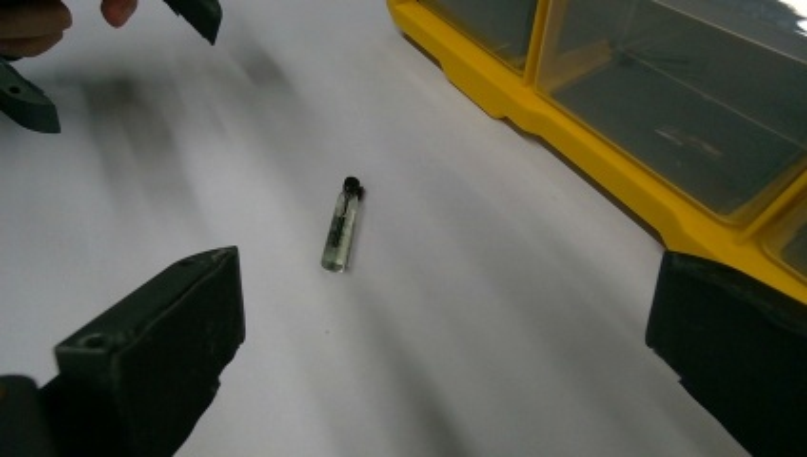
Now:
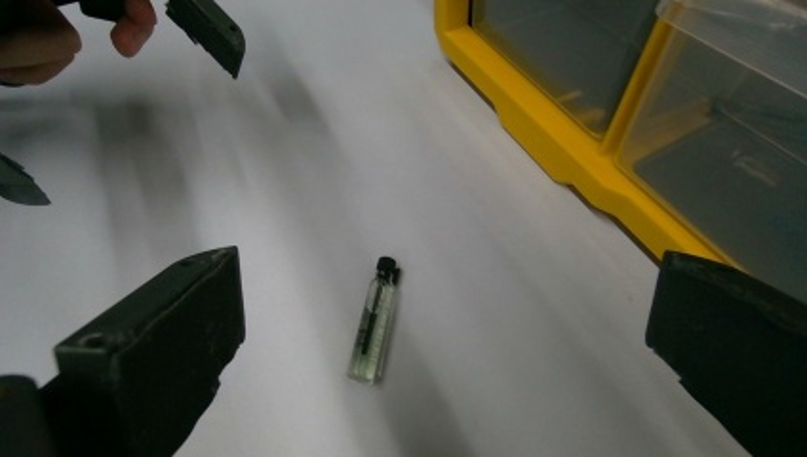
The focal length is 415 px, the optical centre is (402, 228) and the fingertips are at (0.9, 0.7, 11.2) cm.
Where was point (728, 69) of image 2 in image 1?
[615, 10]
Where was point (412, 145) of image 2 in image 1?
[371, 99]
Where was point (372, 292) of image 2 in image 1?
[340, 203]
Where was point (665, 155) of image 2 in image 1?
[578, 84]
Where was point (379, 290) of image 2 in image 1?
[346, 201]
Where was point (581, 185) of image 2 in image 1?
[512, 114]
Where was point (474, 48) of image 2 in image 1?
[422, 16]
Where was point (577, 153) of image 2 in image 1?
[505, 86]
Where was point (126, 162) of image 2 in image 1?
[116, 126]
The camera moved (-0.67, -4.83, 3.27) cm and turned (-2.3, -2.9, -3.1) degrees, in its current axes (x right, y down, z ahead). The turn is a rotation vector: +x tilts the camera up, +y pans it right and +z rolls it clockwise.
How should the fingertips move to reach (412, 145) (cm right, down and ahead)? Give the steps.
Match in image 1: (371, 99)
Lens distortion: small
Corrected for the turn = (371, 99) rotated by (2.3, 2.9, 3.1) degrees = (399, 80)
Disparity in y = 80 − 145 = -65 px
Pixels from centre = 80 − 228 = -148 px
Depth = (focal length × move down − pixels from centre × move ahead) / disparity = (415 × (-4.83) − (-148) × 3.27) / (-65) = (-2004.45 − (-483.96)) / (-65) = -1520.49 / (-65) = 23.4 cm
Right of the camera = (x − centre x) × depth / focal length = (412 − 402) × 23.4 / 415 = 0.6 cm
Down from the camera = (y − centre y) × depth / focal length = (145 − 228) × 23.4 / 415 = -4.7 cm
Offset = (right, down, depth) − fingertips = (0.6, -4.7, 23.4) − (0.9, 0.7, 11.2) = (-0.3, -5.4, 12.2) cm
If I closed now, would that point be between the fingertips? no
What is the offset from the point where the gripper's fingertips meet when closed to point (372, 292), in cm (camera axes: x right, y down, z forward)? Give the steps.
Match in image 1: (340, 203)
Lens distortion: small
Corrected for the turn = (340, 203) rotated by (2.3, 2.9, 3.1) degrees = (363, 184)
Disparity in y = 184 − 292 = -108 px
Pixels from centre = 184 − 228 = -44 px
Depth = (focal length × move down − pixels from centre × move ahead) / disparity = (415 × (-4.83) − (-44) × 3.27) / (-108) = (-2004.45 − (-143.88)) / (-108) = -1860.57 / (-108) = 17.2 cm
Right of the camera = (x − centre x) × depth / focal length = (372 − 402) × 17.2 / 415 = -1.2 cm
Down from the camera = (y − centre y) × depth / focal length = (292 − 228) × 17.2 / 415 = 2.7 cm
Offset = (right, down, depth) − fingertips = (-1.2, 2.7, 17.2) − (0.9, 0.7, 11.2) = (-2.1, 2.0, 6.0) cm
If I closed now, would that point be between the fingertips? no
